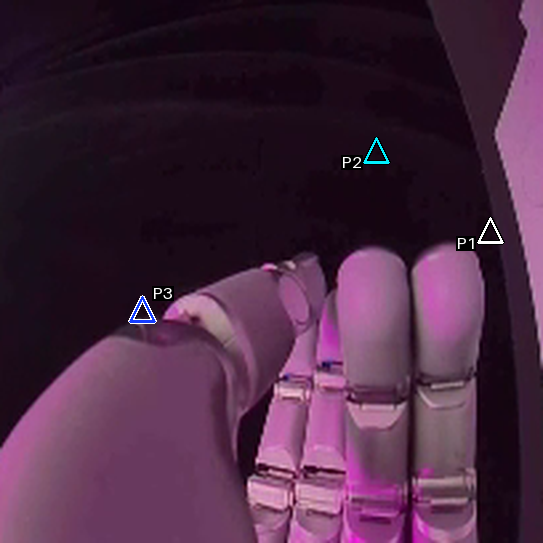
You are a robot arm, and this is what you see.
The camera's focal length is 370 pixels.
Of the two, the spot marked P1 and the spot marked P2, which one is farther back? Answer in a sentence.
Of the spot marked P1 and the spot marked P2, the one with the larger depth is the spot marked P2.
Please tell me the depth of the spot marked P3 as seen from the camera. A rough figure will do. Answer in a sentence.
The camera is separated from the spot marked P3 by 26 inches.
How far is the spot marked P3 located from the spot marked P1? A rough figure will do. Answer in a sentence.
The real-world distance between the spot marked P3 and the spot marked P1 is approximately 26 inches.
